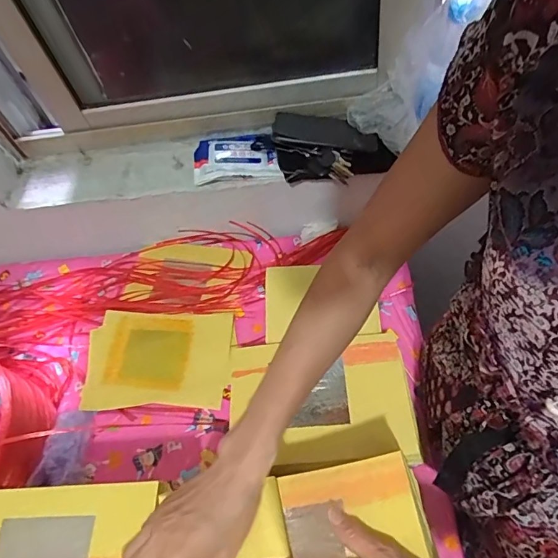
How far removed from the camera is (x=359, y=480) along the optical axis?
39.7cm

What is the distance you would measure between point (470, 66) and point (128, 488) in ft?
1.592

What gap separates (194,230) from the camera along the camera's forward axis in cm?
83.8

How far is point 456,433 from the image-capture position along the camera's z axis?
0.459 meters

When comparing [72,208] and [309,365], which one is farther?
[72,208]

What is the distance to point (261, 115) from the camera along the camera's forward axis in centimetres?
73.3

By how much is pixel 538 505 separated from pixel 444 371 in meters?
0.149

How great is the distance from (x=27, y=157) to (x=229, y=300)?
0.492 meters

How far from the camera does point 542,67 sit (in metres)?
0.230

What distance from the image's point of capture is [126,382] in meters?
0.715

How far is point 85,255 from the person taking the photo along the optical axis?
35.38 inches

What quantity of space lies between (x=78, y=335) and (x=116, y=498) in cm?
40.7

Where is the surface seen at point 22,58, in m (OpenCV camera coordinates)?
(-0.462, -0.397, 0.795)

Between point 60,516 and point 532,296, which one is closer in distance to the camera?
point 532,296

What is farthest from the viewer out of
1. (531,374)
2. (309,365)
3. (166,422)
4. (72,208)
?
(72,208)

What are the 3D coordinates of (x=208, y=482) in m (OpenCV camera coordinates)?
(-0.059, 0.170, 0.368)

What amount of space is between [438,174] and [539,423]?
19.5 cm

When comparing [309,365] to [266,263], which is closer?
[309,365]

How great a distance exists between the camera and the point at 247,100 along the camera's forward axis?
722 mm

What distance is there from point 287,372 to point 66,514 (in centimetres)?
28.8

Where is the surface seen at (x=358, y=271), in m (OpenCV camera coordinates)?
(0.074, -0.007, 0.412)

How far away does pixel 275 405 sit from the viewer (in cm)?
38.6

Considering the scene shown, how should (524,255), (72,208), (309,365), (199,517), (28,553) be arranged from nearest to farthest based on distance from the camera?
1. (524,255)
2. (199,517)
3. (309,365)
4. (28,553)
5. (72,208)
